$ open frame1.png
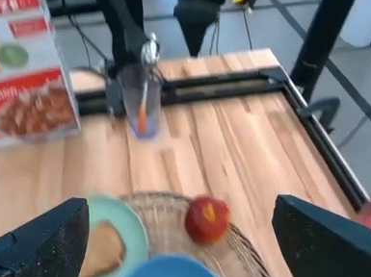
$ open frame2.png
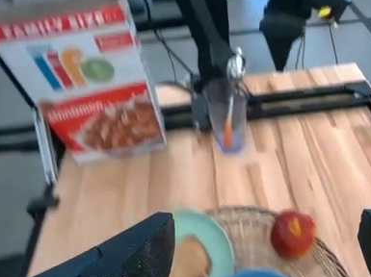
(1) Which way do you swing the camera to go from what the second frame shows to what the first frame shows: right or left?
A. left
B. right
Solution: B
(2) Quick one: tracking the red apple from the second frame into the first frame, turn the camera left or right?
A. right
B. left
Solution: B
